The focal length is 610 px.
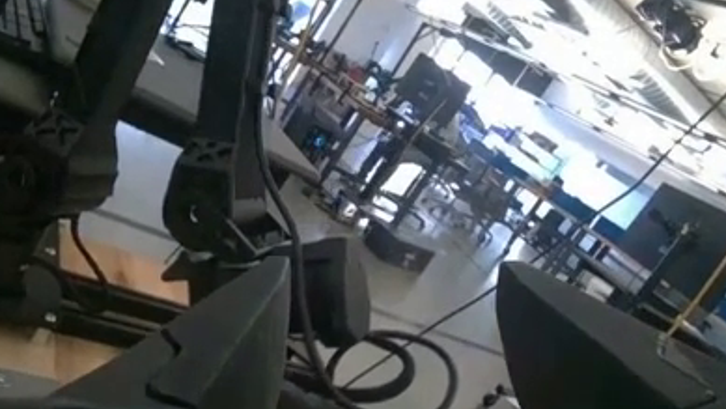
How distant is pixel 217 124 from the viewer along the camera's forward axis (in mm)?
441

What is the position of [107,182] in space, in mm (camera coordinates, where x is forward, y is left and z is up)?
(511, 219, 20)

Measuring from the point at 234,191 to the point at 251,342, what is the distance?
364mm

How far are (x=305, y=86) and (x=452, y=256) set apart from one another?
1918mm

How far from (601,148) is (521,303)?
542.8 centimetres

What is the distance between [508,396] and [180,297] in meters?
2.931

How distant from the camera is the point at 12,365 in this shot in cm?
48.0

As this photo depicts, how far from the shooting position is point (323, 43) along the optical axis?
5.167 meters

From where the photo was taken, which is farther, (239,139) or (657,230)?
(657,230)

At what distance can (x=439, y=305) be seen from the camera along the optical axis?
4435mm

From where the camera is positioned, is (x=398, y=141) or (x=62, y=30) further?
(x=398, y=141)

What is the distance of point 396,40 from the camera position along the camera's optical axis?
17.041ft

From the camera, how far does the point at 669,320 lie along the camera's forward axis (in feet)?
8.625

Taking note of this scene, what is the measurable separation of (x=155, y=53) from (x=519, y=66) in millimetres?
4607

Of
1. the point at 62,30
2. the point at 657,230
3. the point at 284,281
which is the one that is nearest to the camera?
the point at 284,281

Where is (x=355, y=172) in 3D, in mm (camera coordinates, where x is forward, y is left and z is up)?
(4840, 62, 259)

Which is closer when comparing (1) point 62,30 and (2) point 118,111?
(2) point 118,111

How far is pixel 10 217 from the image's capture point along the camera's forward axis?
1.582 feet

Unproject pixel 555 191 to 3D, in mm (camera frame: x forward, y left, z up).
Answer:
(5079, -1603, 115)

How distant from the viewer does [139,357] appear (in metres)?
0.068

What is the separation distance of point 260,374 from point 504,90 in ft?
17.682

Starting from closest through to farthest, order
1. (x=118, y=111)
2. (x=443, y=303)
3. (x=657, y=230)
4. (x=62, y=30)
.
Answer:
(x=118, y=111)
(x=62, y=30)
(x=657, y=230)
(x=443, y=303)

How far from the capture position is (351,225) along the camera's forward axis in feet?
15.556
